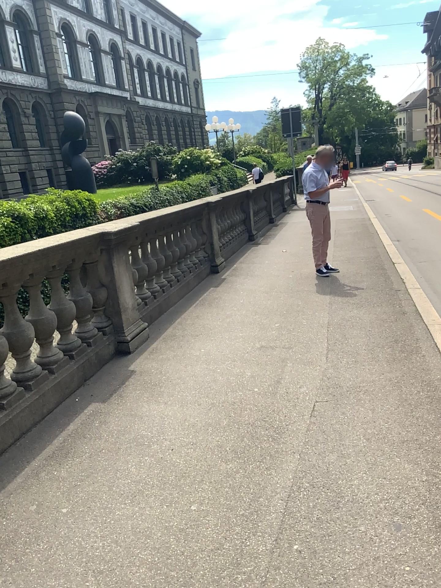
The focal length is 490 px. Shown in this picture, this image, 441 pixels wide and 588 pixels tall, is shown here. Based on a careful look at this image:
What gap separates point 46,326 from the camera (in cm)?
321

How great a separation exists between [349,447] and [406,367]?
1.12m

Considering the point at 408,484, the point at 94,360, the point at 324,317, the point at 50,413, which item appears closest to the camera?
the point at 408,484

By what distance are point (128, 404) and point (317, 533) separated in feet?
5.19

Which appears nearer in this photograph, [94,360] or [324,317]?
[94,360]

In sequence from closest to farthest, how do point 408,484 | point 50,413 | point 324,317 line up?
point 408,484 < point 50,413 < point 324,317

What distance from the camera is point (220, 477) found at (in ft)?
7.85

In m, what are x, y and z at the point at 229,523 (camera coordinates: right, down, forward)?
(0.04, 1.01, 2.08)

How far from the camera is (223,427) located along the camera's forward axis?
2863mm

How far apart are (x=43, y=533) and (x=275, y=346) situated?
240 cm

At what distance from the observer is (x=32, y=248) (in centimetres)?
300

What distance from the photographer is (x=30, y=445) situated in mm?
2723

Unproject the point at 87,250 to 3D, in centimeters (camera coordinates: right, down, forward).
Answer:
(-99, -28, 366)

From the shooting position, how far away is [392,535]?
6.39 ft

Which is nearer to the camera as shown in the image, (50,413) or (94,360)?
(50,413)

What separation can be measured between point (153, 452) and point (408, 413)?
4.84ft

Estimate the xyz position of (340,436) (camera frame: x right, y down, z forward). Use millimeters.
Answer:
(661, 817, 2684)

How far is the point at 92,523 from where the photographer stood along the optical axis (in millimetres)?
2133

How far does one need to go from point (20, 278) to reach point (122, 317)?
4.33ft

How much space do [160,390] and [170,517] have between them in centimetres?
129

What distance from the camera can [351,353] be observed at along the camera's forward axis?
3.81 metres

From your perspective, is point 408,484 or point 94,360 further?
point 94,360

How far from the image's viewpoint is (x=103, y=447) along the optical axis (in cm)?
271
